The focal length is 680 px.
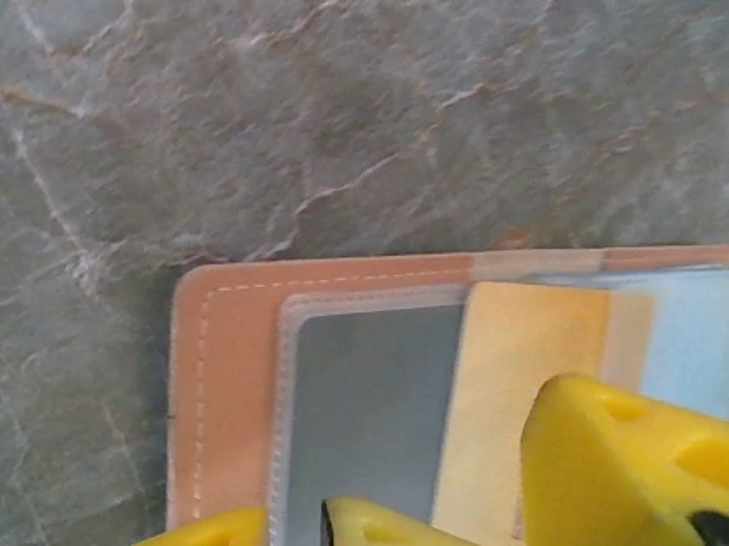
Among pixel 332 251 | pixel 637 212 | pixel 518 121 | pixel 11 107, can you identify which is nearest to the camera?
pixel 11 107

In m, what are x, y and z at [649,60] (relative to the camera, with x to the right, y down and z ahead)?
(0.064, -0.048, 0.161)

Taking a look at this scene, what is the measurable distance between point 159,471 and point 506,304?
0.236 feet

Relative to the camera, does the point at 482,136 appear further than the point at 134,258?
Yes

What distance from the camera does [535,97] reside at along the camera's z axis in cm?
13.8

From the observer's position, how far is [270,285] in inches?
4.13

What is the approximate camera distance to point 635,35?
15.6 centimetres

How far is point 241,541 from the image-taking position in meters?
0.08

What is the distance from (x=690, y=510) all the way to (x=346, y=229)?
0.06 m

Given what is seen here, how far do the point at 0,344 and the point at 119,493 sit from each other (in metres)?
0.03

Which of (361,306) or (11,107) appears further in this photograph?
(361,306)

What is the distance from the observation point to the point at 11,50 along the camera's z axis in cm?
7.8

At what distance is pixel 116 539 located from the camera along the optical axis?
0.10 metres

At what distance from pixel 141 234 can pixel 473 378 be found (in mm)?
71

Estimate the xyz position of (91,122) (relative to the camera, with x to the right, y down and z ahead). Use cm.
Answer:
(-3.5, -2.0, 8.5)

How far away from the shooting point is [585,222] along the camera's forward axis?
0.507 feet

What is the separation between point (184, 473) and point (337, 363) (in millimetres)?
31

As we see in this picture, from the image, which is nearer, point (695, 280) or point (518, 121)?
point (518, 121)

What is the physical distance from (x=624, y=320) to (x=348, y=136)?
0.259 feet

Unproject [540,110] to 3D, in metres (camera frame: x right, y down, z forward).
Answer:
(0.035, -0.032, 0.140)

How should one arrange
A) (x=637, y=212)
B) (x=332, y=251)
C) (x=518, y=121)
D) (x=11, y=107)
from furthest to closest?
(x=637, y=212) > (x=518, y=121) > (x=332, y=251) > (x=11, y=107)

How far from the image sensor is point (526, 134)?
5.45 inches

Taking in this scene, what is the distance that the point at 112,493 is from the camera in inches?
3.67
